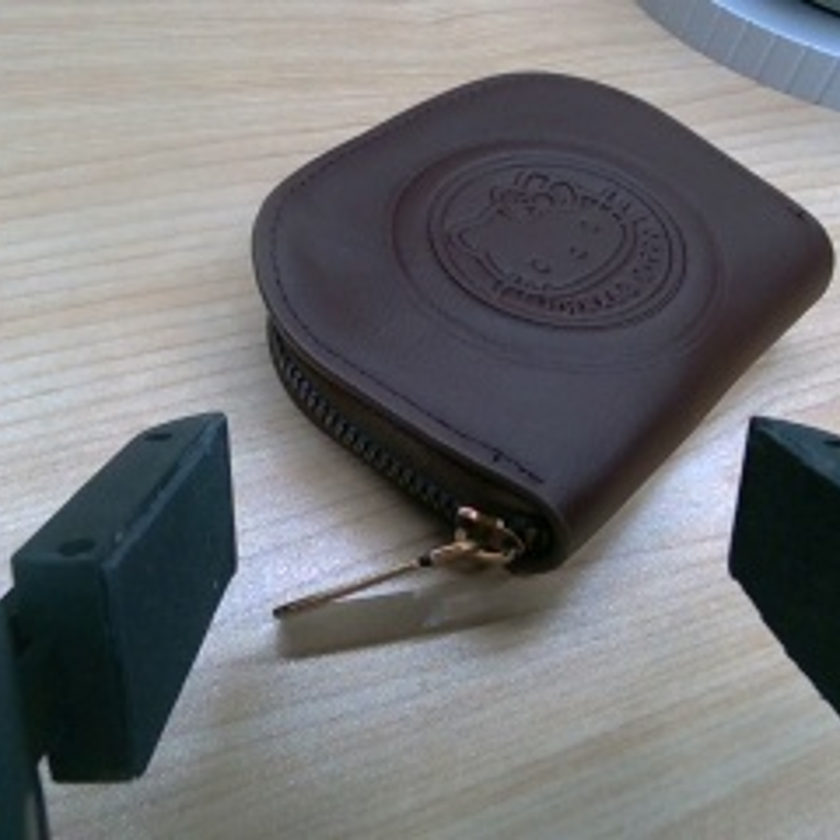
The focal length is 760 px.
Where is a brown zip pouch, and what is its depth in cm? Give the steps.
Location: (533, 267)
Edge pixels: (350, 141), (674, 451)
Apparent size = √((674 - 350)² + (451 - 141)²) = 448 px
True size ≈ 8.7 cm
Depth = focal length · true size / apparent size = 760 · 8.7 / 448 = 14.8 cm
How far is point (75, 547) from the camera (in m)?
0.067
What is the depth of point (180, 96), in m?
0.201
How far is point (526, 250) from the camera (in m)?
0.141
